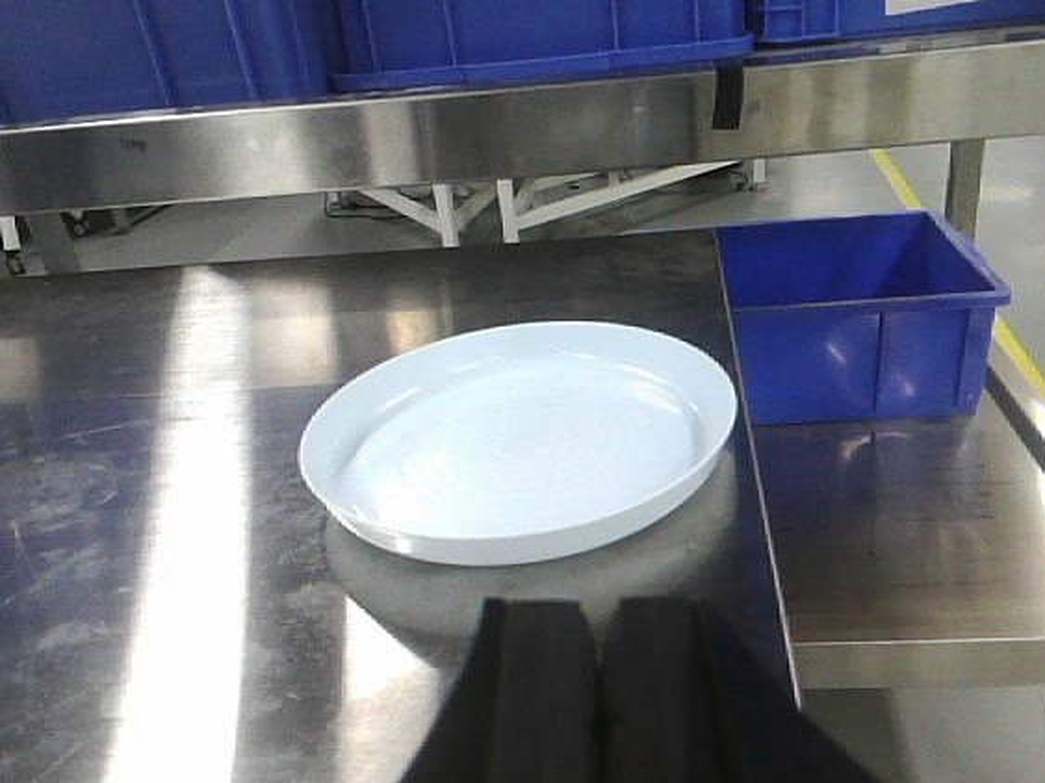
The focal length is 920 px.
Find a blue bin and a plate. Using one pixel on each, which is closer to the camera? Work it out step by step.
Blue bin: at (864, 314), depth ≈ 110.5 cm
Plate: at (516, 444), depth ≈ 40.0 cm
Depths: 40.0 < 110.5
Answer: plate
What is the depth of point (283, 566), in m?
0.340
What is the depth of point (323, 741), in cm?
26.4
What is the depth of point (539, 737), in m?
0.087
